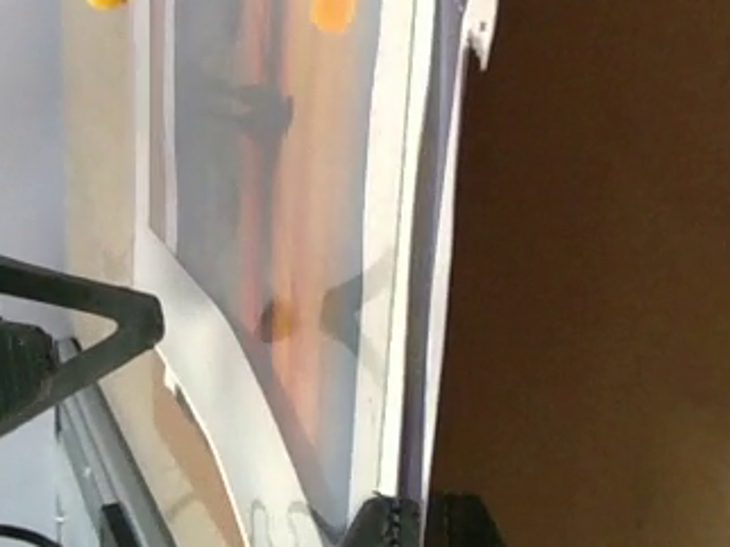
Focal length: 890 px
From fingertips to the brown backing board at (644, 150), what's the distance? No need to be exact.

6 centimetres.

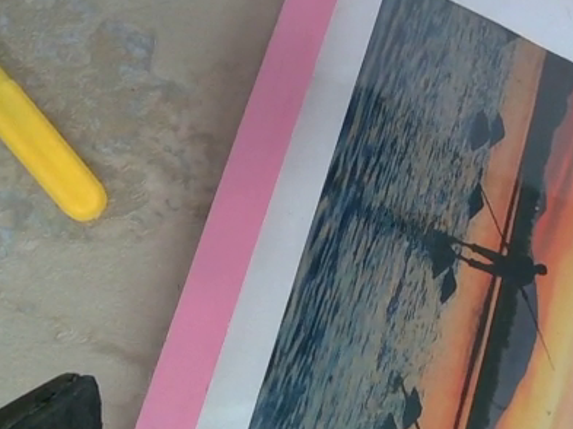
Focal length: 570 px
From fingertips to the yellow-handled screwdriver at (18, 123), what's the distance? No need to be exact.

17 centimetres.

